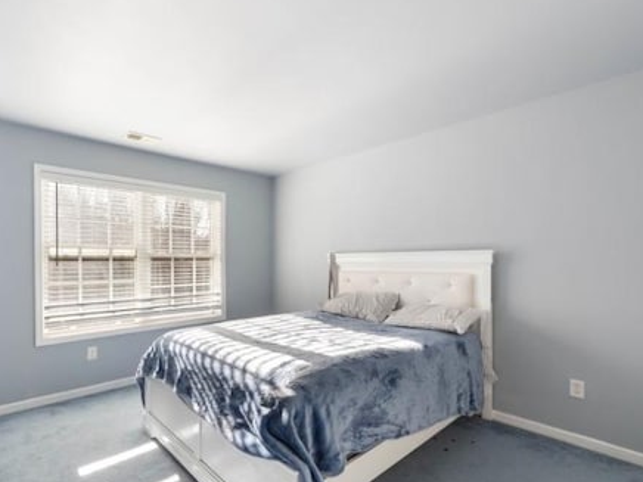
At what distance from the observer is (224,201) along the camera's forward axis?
418 cm

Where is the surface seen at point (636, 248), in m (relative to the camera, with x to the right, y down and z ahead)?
(1.85, 0.06, 2.43)

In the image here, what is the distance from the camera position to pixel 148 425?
227cm

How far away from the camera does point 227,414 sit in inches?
63.2

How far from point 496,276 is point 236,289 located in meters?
2.70

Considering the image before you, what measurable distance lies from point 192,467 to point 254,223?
3022 millimetres

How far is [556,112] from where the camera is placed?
2.76m

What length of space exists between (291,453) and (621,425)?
2238 millimetres

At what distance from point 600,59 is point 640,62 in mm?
255

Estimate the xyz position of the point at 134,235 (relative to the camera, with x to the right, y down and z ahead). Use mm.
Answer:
(-1872, -51, 3447)

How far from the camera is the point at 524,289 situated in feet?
9.17

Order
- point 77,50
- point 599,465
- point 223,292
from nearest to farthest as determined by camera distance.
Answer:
point 77,50
point 599,465
point 223,292

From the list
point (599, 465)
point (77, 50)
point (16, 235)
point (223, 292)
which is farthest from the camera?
point (223, 292)

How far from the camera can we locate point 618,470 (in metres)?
2.23

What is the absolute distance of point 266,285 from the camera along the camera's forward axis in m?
4.60

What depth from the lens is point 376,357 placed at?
6.17ft

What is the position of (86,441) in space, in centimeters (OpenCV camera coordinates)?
(-158, 134, 217)

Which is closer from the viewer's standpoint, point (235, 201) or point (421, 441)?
point (421, 441)

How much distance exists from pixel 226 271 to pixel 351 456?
9.44 feet

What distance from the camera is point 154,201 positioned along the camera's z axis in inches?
142

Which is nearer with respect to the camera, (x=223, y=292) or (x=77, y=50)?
(x=77, y=50)

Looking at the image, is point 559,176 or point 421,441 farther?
point 559,176

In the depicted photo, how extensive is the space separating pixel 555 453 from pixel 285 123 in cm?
297
